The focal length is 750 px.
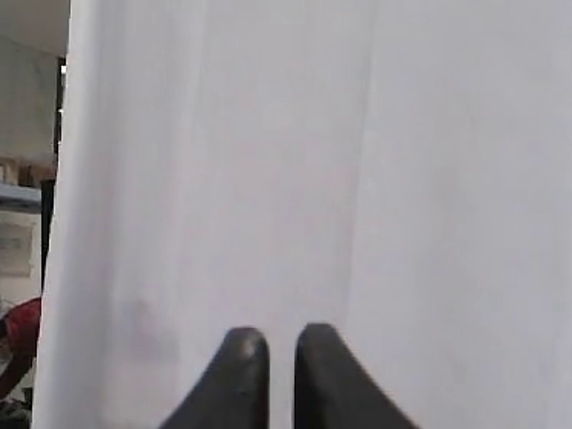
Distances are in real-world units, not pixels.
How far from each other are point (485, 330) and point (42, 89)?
4.162 meters

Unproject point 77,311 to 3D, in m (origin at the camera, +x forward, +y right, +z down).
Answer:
(0.869, -0.242, 0.113)

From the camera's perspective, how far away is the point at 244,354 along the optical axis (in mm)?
103

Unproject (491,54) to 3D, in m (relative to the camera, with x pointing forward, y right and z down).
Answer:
(0.737, 0.197, -0.154)

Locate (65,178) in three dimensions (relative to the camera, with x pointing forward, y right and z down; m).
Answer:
(0.847, -0.250, -0.041)

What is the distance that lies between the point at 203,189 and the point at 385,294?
25.4cm

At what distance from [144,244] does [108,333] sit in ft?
0.379

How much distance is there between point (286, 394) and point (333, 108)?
309 mm

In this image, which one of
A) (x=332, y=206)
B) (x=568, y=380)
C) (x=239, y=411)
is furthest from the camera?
(x=332, y=206)

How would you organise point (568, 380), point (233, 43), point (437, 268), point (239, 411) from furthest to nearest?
point (233, 43)
point (437, 268)
point (568, 380)
point (239, 411)

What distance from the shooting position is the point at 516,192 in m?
0.711

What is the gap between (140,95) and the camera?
2.878 feet

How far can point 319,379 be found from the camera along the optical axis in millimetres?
97

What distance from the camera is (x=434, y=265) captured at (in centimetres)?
74.0

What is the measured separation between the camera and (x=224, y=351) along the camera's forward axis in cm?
10.6

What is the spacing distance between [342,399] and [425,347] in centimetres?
66.7

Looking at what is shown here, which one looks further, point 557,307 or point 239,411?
point 557,307

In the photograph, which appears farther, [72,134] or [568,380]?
[72,134]

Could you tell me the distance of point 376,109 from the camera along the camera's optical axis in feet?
2.580

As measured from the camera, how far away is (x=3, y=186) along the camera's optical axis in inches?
149.56

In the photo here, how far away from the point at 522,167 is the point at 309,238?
22.8cm

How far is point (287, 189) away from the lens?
0.828m
